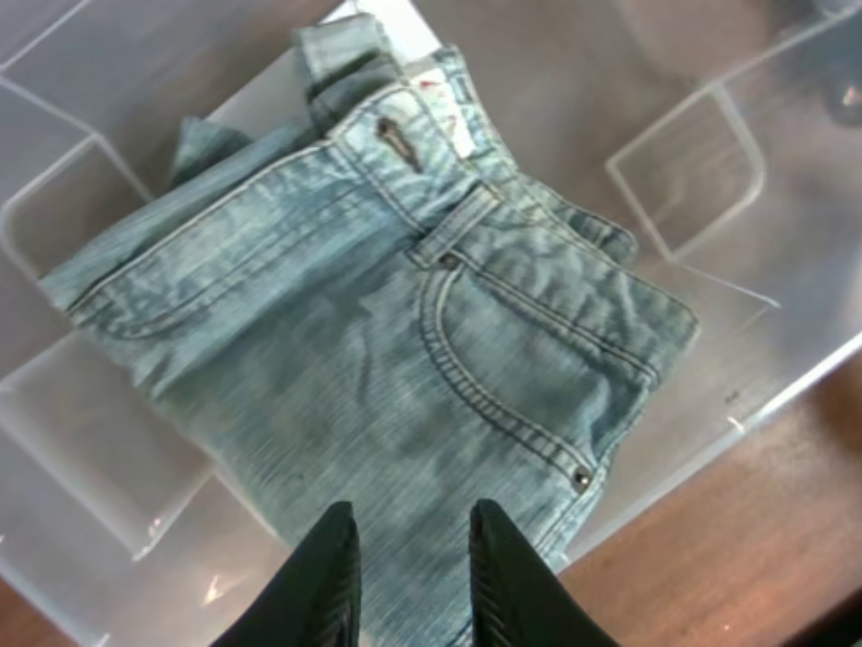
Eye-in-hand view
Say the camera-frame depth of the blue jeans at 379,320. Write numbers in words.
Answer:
Two hundred fifty-four millimetres
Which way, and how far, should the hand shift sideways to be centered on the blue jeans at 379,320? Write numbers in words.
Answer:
Seventeen millimetres left
